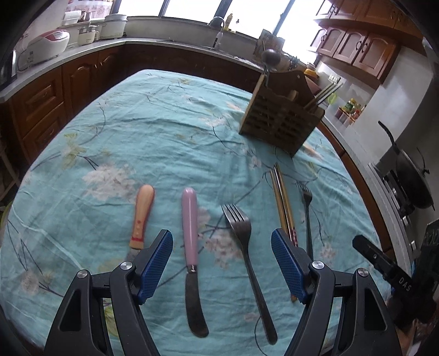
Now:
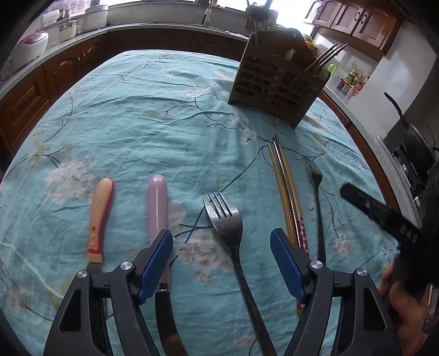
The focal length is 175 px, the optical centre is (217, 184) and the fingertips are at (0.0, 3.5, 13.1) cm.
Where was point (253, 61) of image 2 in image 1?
[262, 100]
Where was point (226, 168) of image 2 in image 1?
[238, 187]
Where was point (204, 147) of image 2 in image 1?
[222, 169]
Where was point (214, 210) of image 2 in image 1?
[231, 216]
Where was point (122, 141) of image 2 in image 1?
[156, 157]
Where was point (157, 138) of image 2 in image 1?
[186, 159]
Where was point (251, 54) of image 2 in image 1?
[262, 94]
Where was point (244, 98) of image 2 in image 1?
[253, 130]
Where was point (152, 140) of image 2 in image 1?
[182, 159]
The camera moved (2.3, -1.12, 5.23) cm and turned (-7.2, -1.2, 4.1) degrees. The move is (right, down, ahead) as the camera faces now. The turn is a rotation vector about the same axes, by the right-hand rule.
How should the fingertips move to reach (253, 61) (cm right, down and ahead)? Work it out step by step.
Match in image 1: (262, 100)
Lens distortion: too large to triangulate
Estimated depth ≈ 20.8 cm
Right of the camera ≈ 5.4 cm
Down from the camera ≈ -18.5 cm
From the fingertips = (right, down, depth) - fingertips = (5.4, -18.5, 20.8) - (0.0, 3.5, 13.1) = (5.4, -22.0, 7.7) cm
Between the fingers? no
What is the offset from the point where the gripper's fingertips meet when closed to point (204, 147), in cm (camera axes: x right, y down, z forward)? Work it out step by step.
Match in image 1: (222, 169)
Lens distortion: small
Corrected for the turn = (222, 169) rotated by (7.2, 1.2, -4.1) degrees = (224, 146)
Shift in x = 224 - 204 = 20 px
Pixels from centre = 224 - 217 = 7 px
Depth = (focal length × move right - pixels from centre × move ahead) / shift = (175 × 2.3 - 7 × 5.23) / 20 = (402.5 - 36.61) / 20 = 365.89 / 20 = 18.3 cm
Right of the camera ≈ -1.4 cm
Down from the camera ≈ -4.0 cm
From the fingertips = (right, down, depth) - fingertips = (-1.4, -4.0, 18.3) - (0.0, 3.5, 13.1) = (-1.4, -7.5, 5.2) cm
Between the fingers? no
